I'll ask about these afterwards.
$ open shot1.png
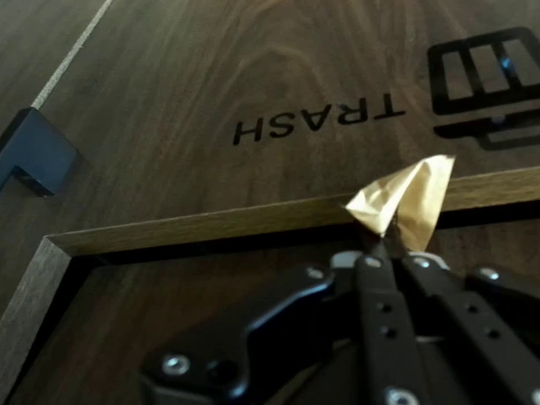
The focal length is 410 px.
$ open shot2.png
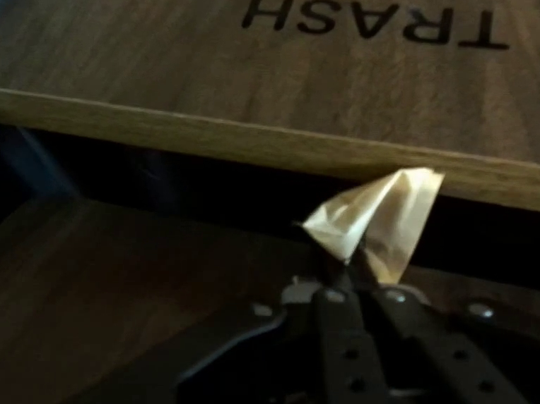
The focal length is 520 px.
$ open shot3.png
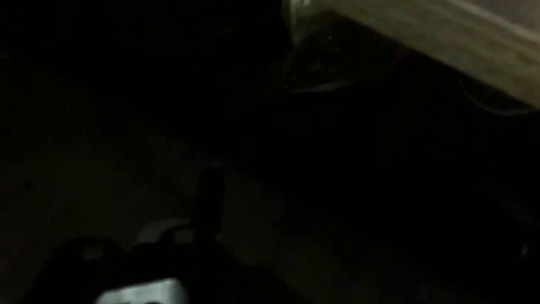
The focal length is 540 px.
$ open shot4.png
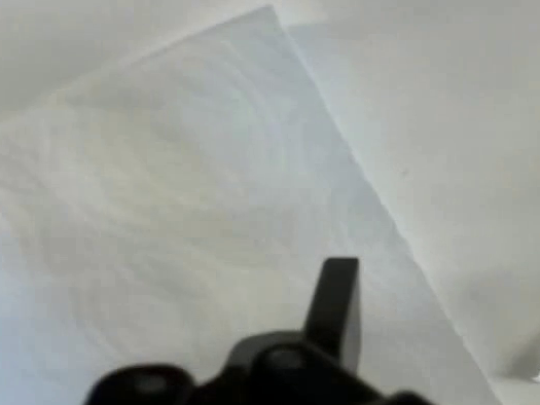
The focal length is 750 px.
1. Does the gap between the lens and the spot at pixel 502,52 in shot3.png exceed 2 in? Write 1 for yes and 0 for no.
1
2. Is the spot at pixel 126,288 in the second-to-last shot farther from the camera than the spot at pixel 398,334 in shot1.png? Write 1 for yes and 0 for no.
1
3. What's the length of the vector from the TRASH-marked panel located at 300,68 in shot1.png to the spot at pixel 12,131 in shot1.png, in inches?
About 5.9 in
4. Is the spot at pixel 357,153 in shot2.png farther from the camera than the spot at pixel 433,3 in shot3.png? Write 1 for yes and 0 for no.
1
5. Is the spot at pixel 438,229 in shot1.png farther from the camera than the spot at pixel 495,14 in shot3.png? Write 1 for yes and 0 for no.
1
